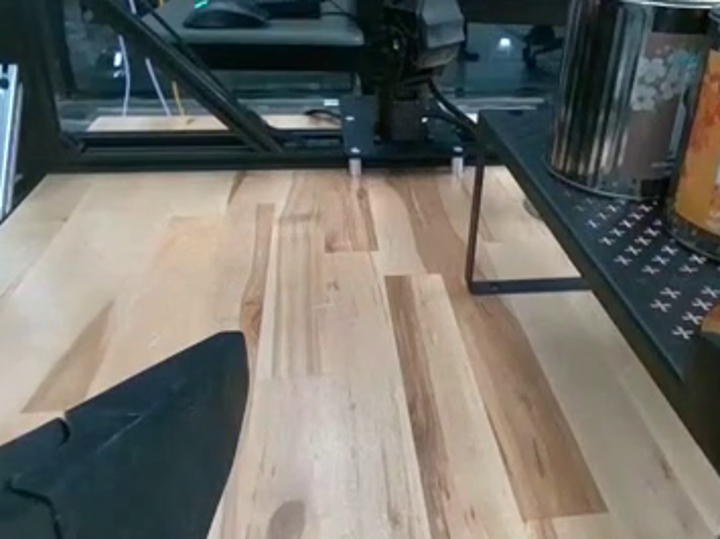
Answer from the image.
Query: What's the z-distance of the spot at (171, 436) from the camera?
Result: about 8.2 centimetres
Query: Which lies at the greater depth: the spot at (124, 173) or the spot at (566, 390)?
Result: the spot at (124, 173)
Query: Which is the more distant of the spot at (311, 90) and the spot at (181, 452)?
Result: the spot at (311, 90)
Query: Can you tell how far the spot at (674, 256) is from the camera?
Result: about 25.4 centimetres
Query: I'd like the distance from the camera to the spot at (390, 236).
Result: about 56.6 centimetres
Query: If you measured straight from the spot at (311, 90) to the spot at (171, 436) with a ruler, what would you get?
Result: about 94.4 centimetres
